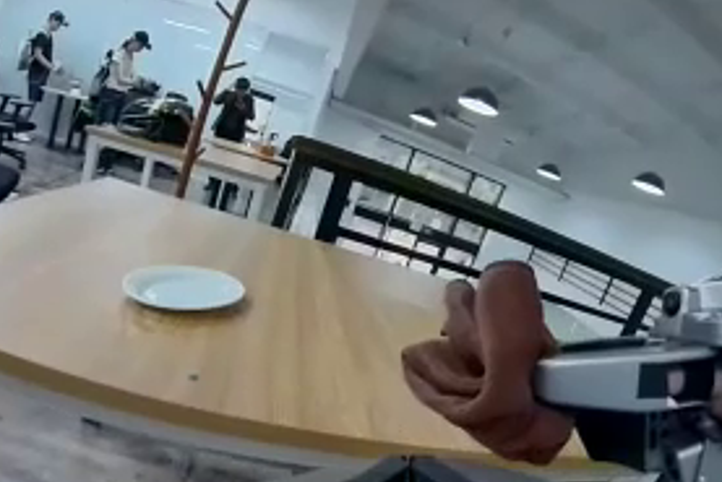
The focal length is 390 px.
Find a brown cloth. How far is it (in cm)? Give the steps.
Location: (470, 373)
Edge pixels: (410, 387), (535, 360)
Size in pixels = √((535 − 410)² + (387 − 360)²) = 128 px
Physical size ≈ 6.5 cm
Distance from the camera = focal length × physical size / size in pixels = 390 × 6.5 / 128 = 19.8 cm
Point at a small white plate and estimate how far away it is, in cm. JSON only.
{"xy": [157, 285], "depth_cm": 47.7}
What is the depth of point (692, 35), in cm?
331.1
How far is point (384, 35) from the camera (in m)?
5.328
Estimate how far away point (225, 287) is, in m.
0.540
